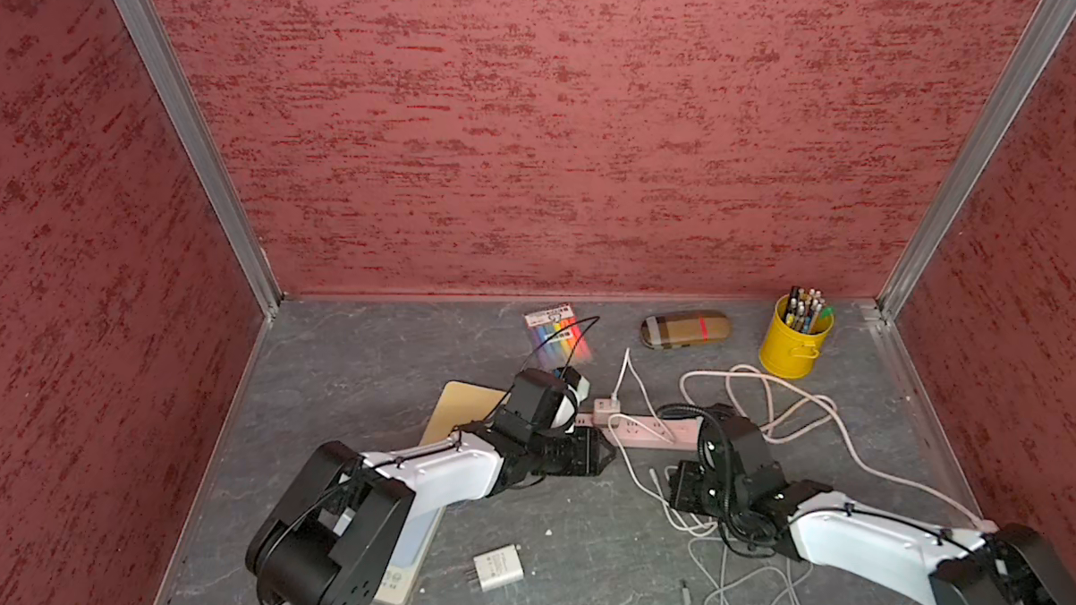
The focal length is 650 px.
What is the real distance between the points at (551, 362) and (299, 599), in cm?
68.9
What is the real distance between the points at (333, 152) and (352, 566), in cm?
74.5
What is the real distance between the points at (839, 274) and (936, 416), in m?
0.305
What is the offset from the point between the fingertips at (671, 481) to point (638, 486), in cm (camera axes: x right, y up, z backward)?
-4.1, -1.6, -5.0
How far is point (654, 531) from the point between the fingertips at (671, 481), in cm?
7.8
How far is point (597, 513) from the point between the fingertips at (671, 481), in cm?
12.0
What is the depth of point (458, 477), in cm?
63.2
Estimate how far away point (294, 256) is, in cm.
119.5
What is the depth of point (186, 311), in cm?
99.3
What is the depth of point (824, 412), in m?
1.057
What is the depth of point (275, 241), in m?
1.170
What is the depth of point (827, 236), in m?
1.153
